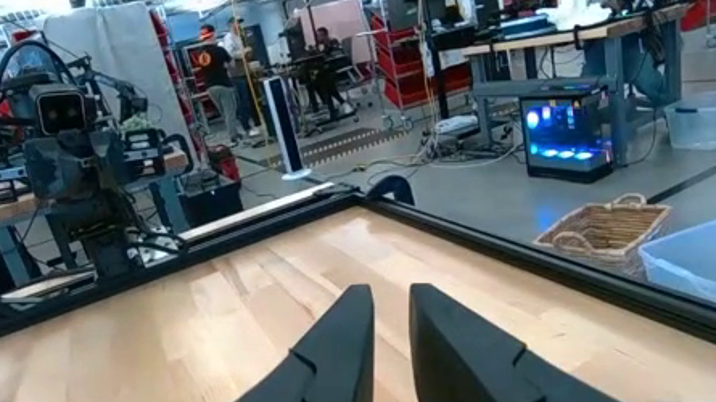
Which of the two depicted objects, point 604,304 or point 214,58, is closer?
point 604,304

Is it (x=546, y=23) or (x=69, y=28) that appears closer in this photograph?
(x=546, y=23)

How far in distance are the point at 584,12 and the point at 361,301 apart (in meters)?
3.535

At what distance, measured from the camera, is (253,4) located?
202.41 inches

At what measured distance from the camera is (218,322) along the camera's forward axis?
1.742 ft

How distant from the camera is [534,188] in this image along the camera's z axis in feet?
10.755

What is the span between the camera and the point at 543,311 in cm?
42.9

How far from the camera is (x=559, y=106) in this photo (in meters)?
3.201

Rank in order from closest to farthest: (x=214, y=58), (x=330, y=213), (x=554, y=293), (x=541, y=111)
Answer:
1. (x=554, y=293)
2. (x=330, y=213)
3. (x=541, y=111)
4. (x=214, y=58)

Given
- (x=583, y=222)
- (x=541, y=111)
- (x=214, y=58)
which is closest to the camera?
(x=583, y=222)

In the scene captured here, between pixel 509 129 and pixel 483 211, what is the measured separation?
1428mm

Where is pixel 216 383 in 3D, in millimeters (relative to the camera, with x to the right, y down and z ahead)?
(-117, 150, 424)

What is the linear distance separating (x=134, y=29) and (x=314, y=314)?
14.562ft

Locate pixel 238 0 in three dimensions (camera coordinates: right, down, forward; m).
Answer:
(-1.130, -1.892, 5.044)

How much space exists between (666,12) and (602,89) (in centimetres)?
49.6

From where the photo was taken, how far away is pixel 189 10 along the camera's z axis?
487.0cm

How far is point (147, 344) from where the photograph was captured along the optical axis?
51.6cm

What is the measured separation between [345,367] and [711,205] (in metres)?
2.920

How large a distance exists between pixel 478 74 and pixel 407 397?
404.1 centimetres

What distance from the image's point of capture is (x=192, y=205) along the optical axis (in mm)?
2788

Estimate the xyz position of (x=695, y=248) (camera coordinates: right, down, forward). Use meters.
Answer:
(1.087, 0.154, 1.719)

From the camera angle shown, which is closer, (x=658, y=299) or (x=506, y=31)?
(x=658, y=299)

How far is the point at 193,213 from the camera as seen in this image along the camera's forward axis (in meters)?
2.790
